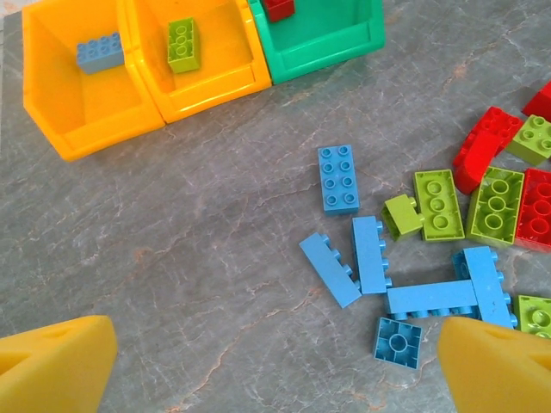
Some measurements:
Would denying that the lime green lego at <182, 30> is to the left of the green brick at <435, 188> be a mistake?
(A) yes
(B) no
A
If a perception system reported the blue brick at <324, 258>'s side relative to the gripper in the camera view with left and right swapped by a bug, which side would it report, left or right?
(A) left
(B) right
A
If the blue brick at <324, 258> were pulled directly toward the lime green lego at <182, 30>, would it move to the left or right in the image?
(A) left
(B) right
A
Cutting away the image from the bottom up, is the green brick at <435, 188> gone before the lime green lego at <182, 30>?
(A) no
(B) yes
B
